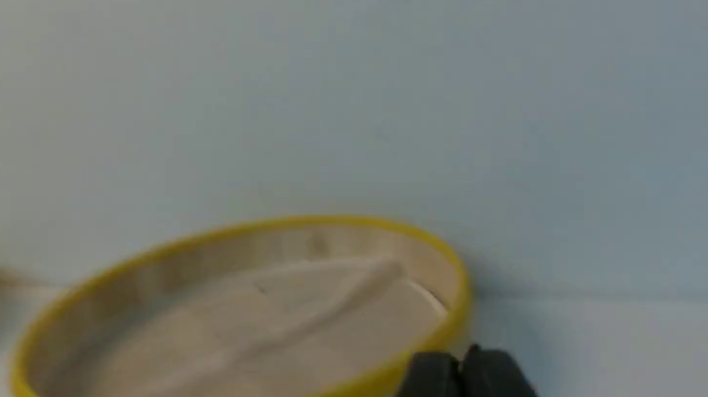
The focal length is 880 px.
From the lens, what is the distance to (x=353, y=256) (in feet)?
2.023

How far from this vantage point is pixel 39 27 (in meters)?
0.661

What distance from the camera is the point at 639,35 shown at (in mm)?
524

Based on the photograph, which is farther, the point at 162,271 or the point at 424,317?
the point at 162,271

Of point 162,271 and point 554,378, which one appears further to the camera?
point 162,271

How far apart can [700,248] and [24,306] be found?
50.3cm

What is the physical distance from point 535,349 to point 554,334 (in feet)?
0.072

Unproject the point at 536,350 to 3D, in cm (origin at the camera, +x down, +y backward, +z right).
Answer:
(9.5, -54.4, 11.4)

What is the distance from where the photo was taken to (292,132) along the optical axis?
63.1 cm

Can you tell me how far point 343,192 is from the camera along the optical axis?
640 mm

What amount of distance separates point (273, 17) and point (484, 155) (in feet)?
0.558

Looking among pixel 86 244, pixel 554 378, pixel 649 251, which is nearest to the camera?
pixel 554 378

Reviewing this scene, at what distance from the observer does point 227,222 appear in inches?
26.89

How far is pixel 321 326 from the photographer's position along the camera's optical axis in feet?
1.783

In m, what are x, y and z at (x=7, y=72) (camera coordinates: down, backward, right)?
(-0.095, -0.687, -0.258)

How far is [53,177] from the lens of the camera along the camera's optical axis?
715 mm

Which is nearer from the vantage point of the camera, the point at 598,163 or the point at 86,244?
the point at 598,163

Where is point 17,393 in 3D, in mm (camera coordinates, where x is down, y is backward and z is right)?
(96, -453, -164)

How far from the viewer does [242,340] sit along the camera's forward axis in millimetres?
540

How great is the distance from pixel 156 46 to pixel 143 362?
23.0 cm

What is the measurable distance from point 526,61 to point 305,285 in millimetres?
209

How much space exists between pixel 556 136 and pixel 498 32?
7.9 cm

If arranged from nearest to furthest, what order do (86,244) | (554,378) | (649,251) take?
1. (554,378)
2. (649,251)
3. (86,244)
